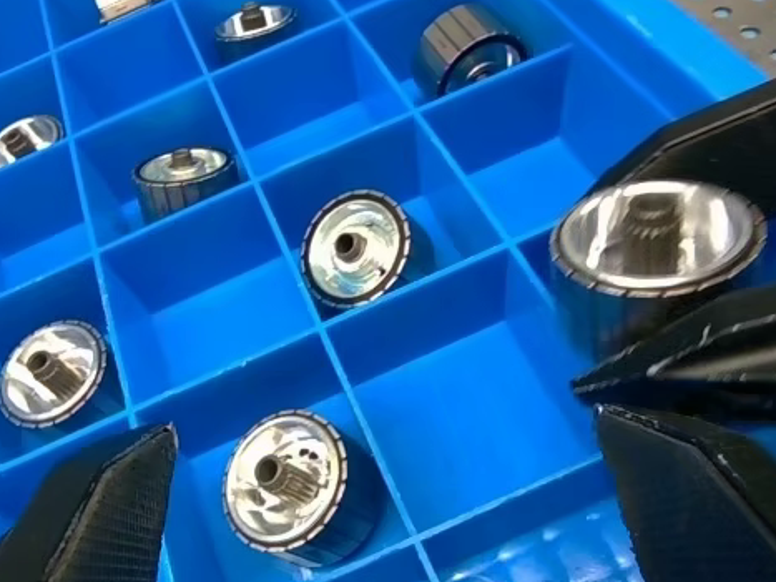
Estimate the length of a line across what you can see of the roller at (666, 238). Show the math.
Real size ≈ 3.9 cm
Edges: (557, 300), (742, 196)
Apparent size = √((742 − 557)² + (300 − 196)²) = 212 px
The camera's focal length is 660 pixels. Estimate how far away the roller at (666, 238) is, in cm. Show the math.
Depth = focal length × real size ÷ apparent size = 660 × 3.9 ÷ 212 = 12.1 cm
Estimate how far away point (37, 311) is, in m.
0.20
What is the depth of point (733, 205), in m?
0.12
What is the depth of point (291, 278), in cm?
21.2
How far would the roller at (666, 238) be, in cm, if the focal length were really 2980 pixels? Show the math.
Depth = focal length × real size ÷ apparent size = 2980 × 3.9 ÷ 212 = 54.8 cm
